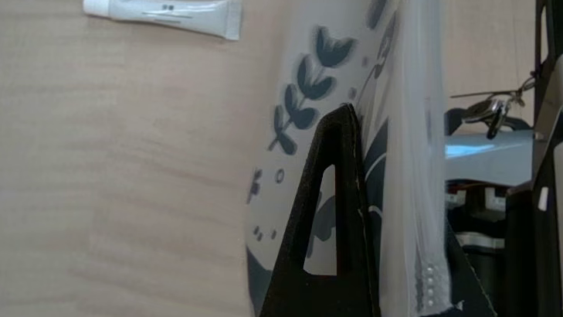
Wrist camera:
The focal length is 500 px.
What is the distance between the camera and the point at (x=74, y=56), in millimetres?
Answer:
about 243 millimetres
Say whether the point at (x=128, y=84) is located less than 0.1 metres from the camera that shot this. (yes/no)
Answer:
no
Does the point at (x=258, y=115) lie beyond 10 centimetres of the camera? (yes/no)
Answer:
yes
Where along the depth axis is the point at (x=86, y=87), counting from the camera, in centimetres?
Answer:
about 23.9 centimetres
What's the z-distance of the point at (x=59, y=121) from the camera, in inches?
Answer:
about 9.2 inches
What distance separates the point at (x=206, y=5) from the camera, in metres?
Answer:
about 0.248 metres
